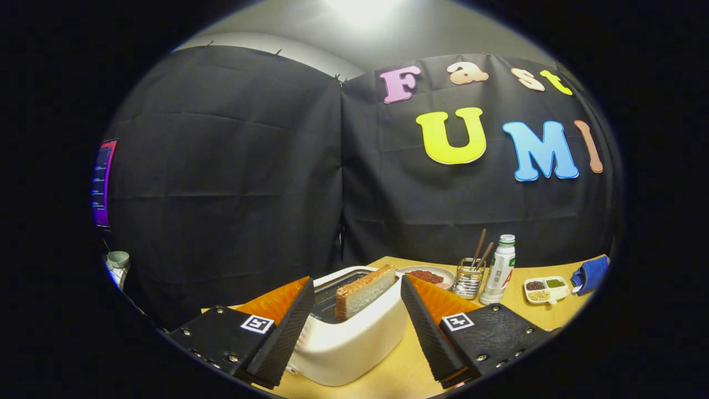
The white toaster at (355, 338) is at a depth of 4 in.
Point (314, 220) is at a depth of 34 in.
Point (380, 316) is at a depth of 6 in.
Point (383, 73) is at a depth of 34 in.
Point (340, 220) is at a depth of 40 in.
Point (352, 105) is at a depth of 39 in.
